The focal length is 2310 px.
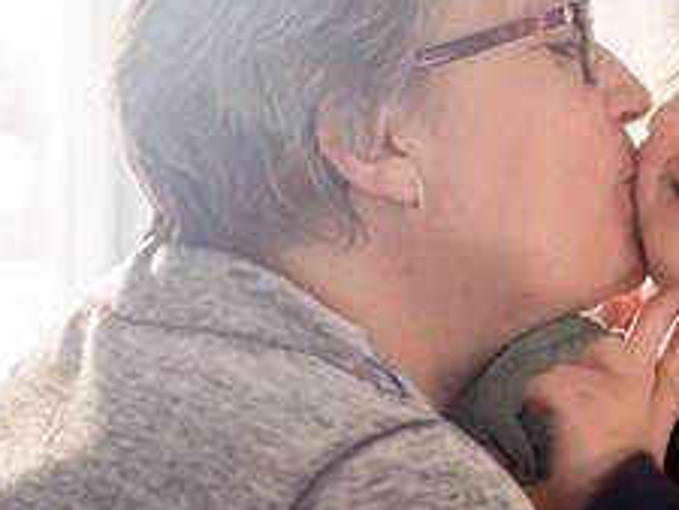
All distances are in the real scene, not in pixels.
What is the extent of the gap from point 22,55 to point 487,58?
1.38 m

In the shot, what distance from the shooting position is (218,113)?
1.28 m

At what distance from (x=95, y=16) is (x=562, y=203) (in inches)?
54.4

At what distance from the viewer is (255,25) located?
1.28m

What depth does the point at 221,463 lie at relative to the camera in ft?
3.59

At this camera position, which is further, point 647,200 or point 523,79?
point 647,200

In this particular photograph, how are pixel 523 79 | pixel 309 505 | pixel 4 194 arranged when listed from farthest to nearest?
pixel 4 194
pixel 523 79
pixel 309 505

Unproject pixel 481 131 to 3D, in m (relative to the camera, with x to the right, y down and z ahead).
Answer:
(0.08, -0.07, 1.36)

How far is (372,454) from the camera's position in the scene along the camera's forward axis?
1091 millimetres

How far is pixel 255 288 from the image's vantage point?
3.96ft

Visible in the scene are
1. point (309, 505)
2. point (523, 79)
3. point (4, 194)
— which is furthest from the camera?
point (4, 194)

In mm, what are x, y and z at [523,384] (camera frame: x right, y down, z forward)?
(111, 79, 1402)

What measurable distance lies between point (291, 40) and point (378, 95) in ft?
0.21

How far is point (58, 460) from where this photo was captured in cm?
113

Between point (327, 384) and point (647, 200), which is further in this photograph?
point (647, 200)

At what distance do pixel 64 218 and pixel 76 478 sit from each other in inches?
62.6

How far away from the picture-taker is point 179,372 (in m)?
1.15

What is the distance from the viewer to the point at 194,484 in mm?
1094

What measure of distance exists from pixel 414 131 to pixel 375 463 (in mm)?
299

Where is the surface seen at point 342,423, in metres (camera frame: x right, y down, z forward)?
(0.00, 0.08, 1.11)

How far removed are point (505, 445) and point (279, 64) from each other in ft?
0.93

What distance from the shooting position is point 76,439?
114 centimetres

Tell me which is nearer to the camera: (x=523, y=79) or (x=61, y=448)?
(x=61, y=448)
